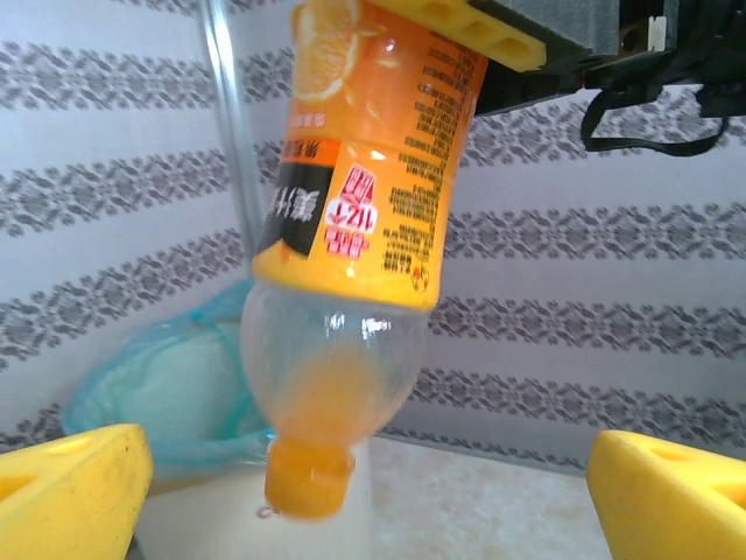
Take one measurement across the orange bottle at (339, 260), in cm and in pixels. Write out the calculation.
Real size ≈ 5.7 cm
Edges: (259, 247), (438, 276)
Apparent size = √((438 - 259)² + (276 - 247)²) = 181 px
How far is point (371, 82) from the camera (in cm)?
12.4
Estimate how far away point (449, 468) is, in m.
0.700
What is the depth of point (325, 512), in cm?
15.6
